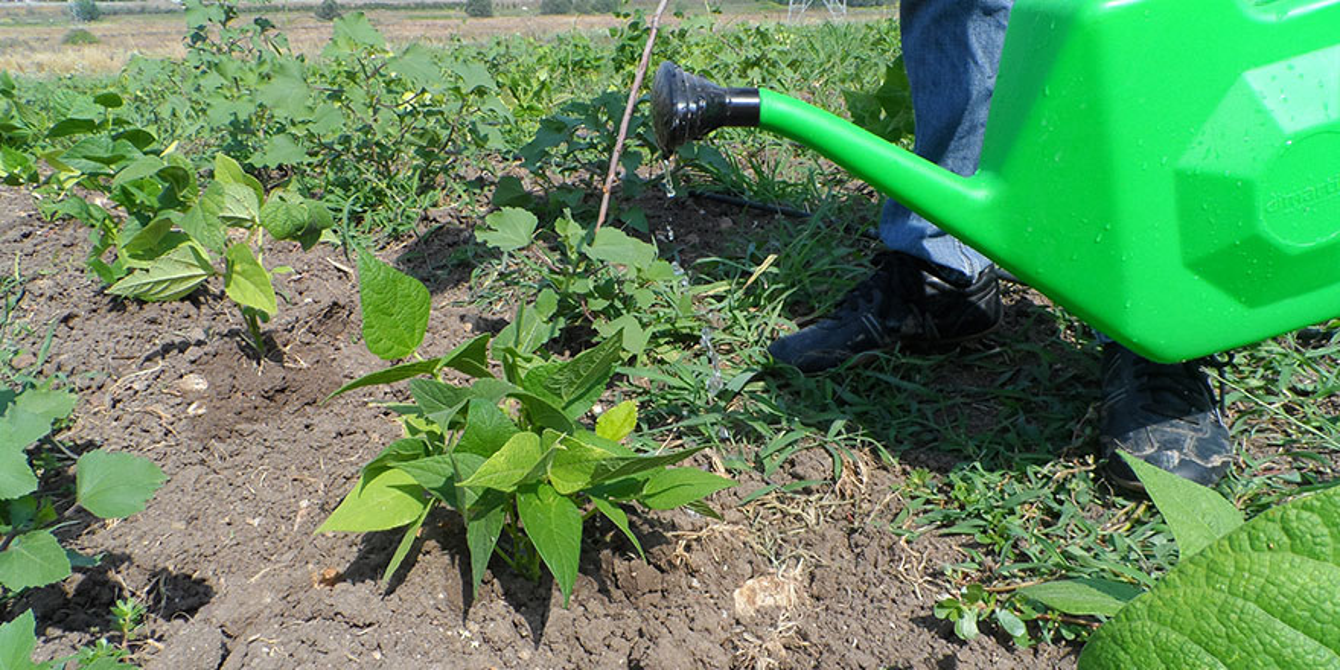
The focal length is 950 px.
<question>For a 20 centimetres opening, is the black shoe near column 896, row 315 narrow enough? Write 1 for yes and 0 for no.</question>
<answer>1</answer>
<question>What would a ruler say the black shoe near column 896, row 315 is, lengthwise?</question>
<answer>27.0 centimetres</answer>
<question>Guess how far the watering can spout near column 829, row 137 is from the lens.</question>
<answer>80.3 centimetres</answer>
